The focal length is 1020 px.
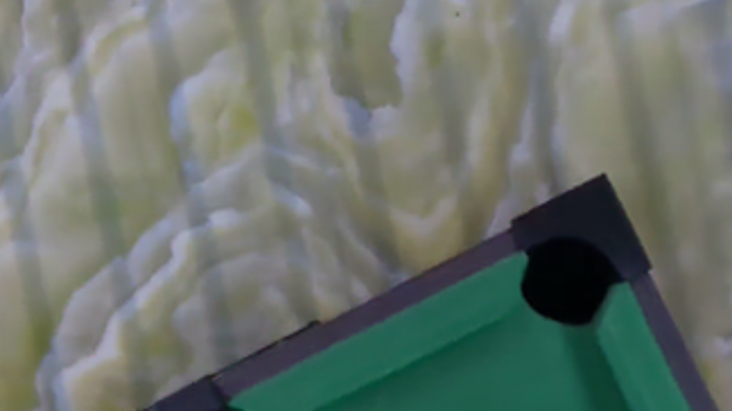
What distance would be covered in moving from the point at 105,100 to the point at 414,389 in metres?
0.20

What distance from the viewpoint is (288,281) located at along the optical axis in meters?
0.46

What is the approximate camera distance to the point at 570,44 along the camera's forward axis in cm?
43.7

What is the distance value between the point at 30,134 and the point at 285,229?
0.13 meters

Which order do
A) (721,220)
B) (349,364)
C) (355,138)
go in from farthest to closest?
1. (355,138)
2. (721,220)
3. (349,364)

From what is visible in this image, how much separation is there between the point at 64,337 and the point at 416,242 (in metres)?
0.17

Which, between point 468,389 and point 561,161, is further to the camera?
point 561,161

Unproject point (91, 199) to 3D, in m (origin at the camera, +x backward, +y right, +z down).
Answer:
(-0.478, -0.124, -0.002)

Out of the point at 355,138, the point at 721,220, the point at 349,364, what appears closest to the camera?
the point at 349,364

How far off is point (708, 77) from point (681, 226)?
0.07 metres

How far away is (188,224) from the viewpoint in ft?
1.54

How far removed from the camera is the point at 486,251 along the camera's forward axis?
373 millimetres

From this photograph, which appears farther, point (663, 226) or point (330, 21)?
point (330, 21)

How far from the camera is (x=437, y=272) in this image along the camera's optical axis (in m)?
0.38

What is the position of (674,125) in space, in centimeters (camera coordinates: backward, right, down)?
(-42.9, 13.2, -3.5)

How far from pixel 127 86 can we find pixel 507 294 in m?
0.21

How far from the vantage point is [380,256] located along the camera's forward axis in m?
0.45

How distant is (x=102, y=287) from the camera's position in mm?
477

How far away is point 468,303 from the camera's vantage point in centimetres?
37.3

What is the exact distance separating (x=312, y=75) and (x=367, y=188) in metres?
0.06

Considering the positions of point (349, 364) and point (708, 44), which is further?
point (708, 44)

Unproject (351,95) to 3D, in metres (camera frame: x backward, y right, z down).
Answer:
(-0.455, -0.006, -0.049)

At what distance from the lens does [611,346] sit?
36.6 centimetres
